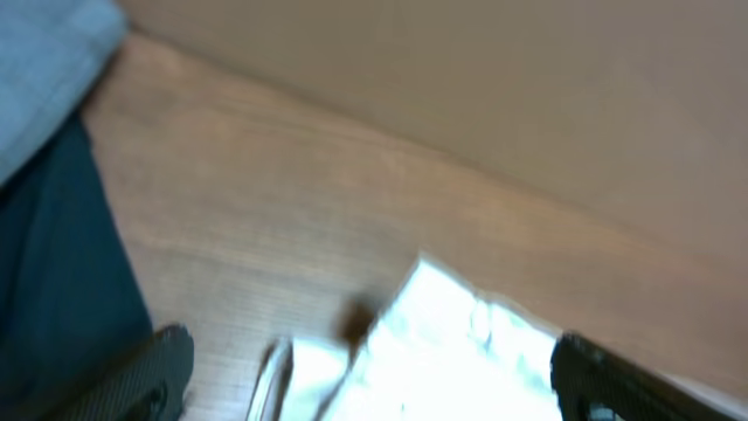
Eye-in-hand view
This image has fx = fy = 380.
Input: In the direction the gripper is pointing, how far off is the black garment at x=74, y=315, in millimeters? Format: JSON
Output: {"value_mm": 79}
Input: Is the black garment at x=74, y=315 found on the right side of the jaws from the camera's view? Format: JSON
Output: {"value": false}
